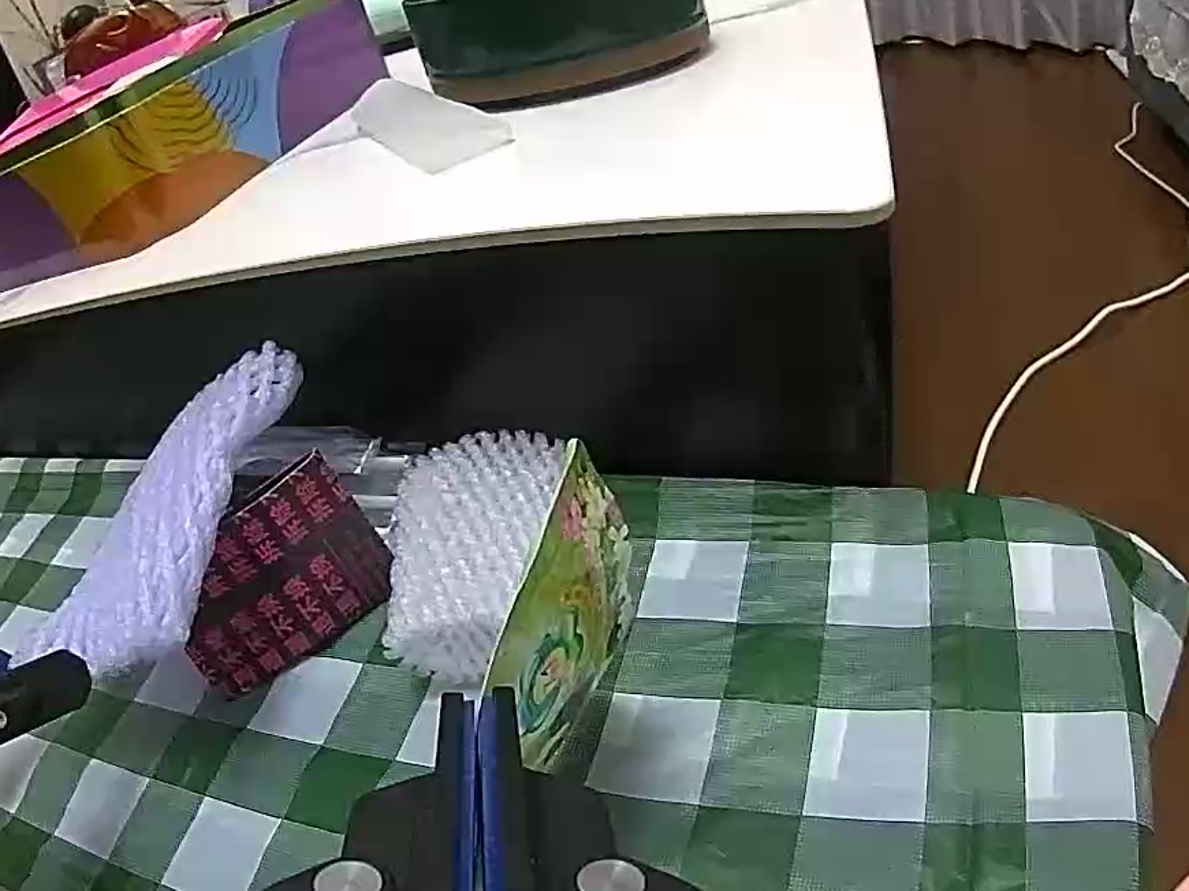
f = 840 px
Of the dark red patterned packet near <289, 591> and the green snack wrapper near <562, 617>, is the dark red patterned packet near <289, 591> the one that isn't nearer the camera? -> yes
Does a tool sliding straight from the green snack wrapper near <562, 617> to the dark red patterned packet near <289, 591> move toward the image's left edge? -> yes
Poking the dark red patterned packet near <289, 591> so it drifts toward the green snack wrapper near <562, 617>: right or left side, as the camera sees it? -> left
